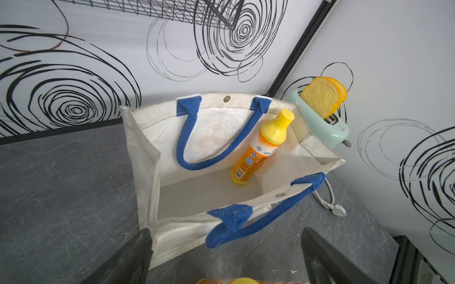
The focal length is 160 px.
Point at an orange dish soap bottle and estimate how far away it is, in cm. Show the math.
Position in the image: (270, 137)
Edges: (253, 138), (271, 154)
Apparent size = sqrt((271 - 253)**2 + (154 - 138)**2) = 24 px
Actual size ~ 4.8 cm
Depth = focal length * actual size / apparent size = 160 * 4.8 / 24 = 32.0 cm
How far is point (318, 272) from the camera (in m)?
0.078
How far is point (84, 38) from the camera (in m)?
0.315
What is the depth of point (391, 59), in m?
0.484
